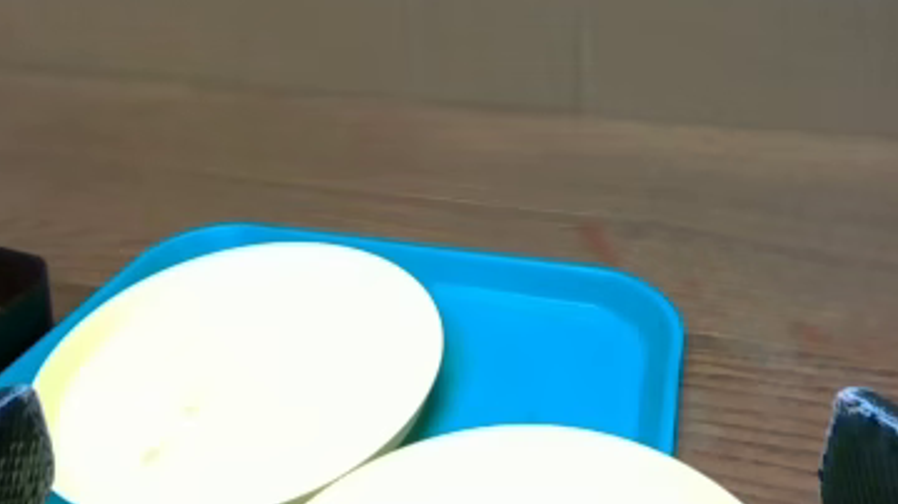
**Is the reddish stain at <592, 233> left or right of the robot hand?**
right

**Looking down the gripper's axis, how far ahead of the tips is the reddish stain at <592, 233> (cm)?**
34.1

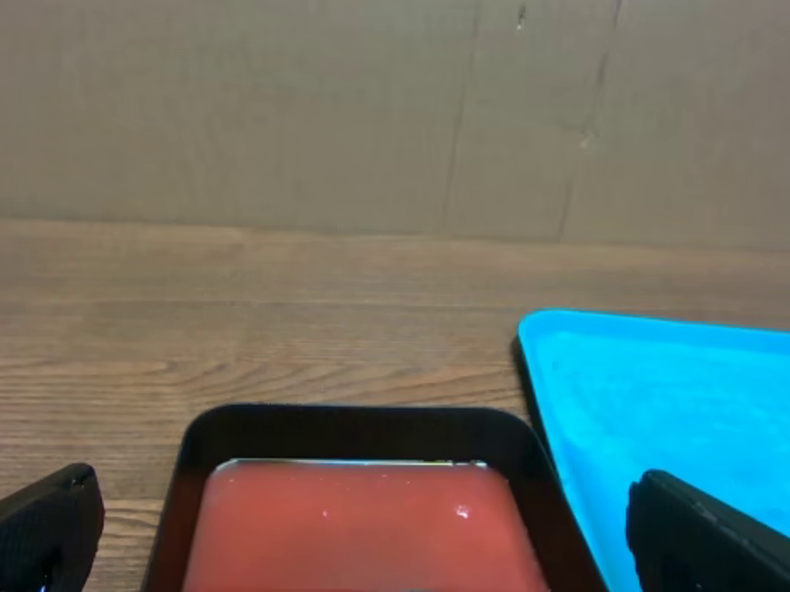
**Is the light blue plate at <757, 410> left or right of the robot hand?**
right

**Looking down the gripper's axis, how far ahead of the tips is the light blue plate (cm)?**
24.9

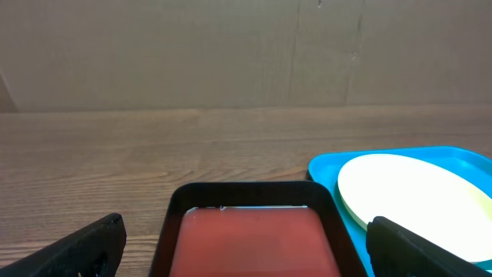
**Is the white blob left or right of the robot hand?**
right

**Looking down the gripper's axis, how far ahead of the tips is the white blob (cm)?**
21.9

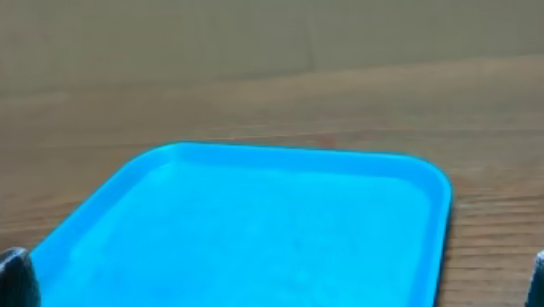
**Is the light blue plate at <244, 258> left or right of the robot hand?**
left

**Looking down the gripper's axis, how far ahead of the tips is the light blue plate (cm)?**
21.1

